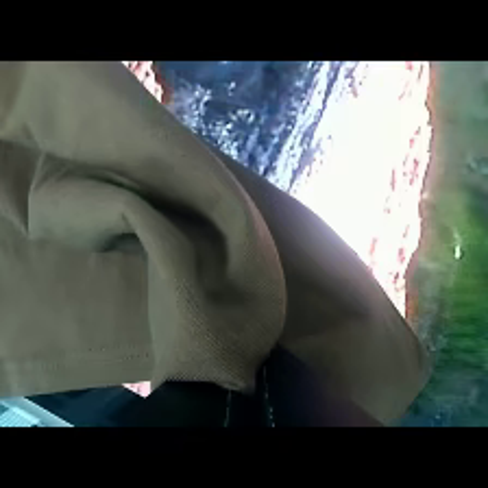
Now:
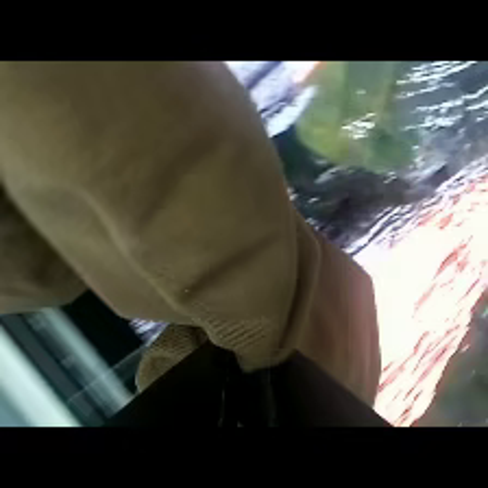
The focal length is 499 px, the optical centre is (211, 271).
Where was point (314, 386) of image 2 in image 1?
on the gripper
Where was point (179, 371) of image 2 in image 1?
on the gripper
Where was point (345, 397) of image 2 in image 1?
on the gripper
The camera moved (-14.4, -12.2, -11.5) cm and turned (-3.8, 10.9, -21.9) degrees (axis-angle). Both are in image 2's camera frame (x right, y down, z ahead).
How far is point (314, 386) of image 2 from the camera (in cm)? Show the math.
Same point in image 1: it moves with the camera, so can't triangulate
Depth by eye ≈ 12.0 cm
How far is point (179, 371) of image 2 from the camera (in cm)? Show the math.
Same point in image 1: it moves with the camera, so can't triangulate
Depth by eye ≈ 12.9 cm
